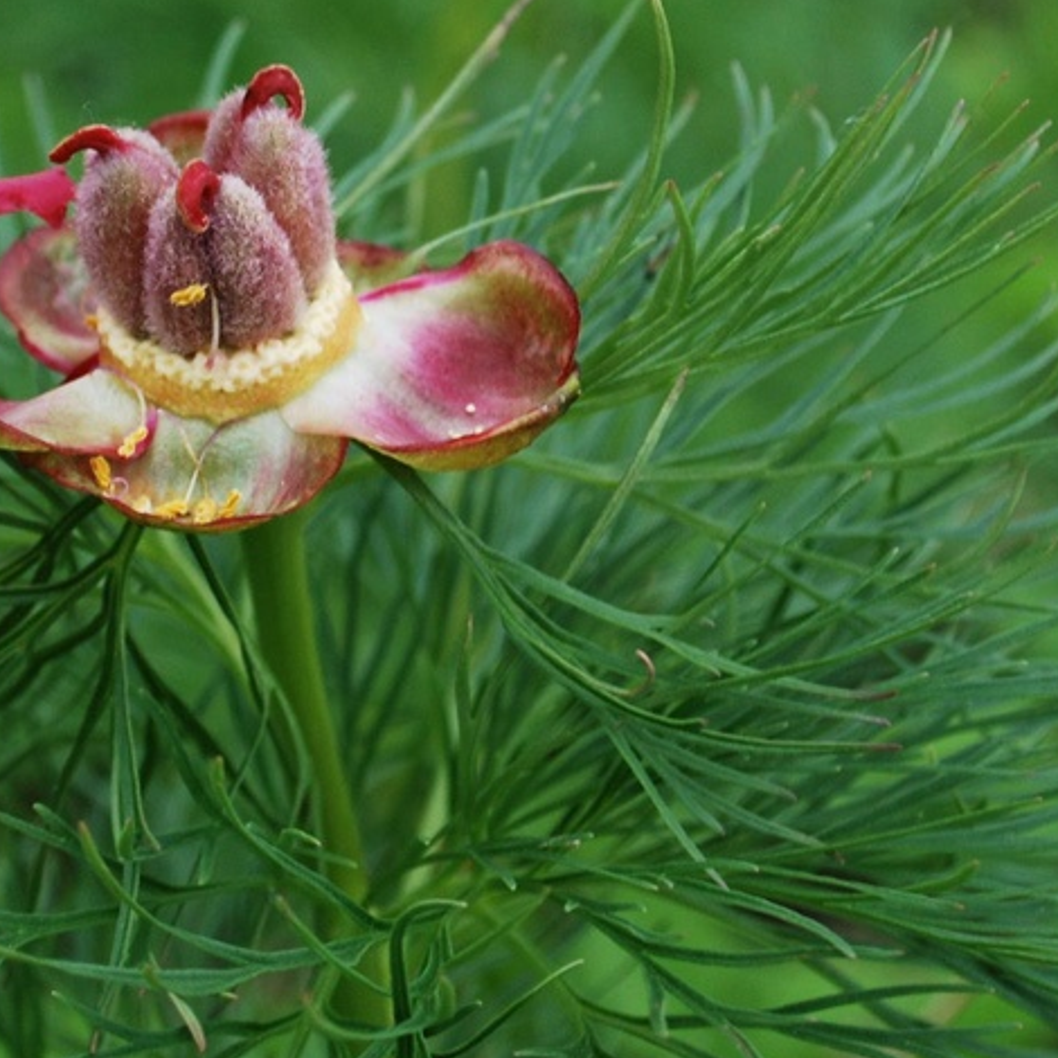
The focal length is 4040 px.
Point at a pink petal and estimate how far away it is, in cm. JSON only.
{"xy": [205, 471], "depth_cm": 32.0}
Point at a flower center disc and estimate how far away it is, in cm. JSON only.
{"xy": [246, 363], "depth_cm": 32.3}
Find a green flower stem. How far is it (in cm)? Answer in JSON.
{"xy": [325, 773], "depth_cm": 34.0}
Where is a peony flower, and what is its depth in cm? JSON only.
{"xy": [219, 320], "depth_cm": 32.2}
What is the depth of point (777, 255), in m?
0.320
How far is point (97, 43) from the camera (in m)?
0.875
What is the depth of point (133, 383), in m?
0.324
